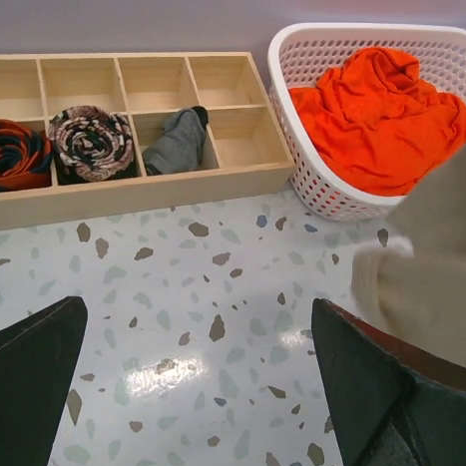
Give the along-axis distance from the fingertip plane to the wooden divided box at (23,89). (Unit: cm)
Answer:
approximately 30.5 centimetres
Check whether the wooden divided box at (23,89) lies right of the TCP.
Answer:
no
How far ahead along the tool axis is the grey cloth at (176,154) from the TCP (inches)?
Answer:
approximately 9.2 inches
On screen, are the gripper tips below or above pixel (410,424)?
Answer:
above
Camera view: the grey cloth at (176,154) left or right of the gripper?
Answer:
left
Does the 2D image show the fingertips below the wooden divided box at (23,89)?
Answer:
yes
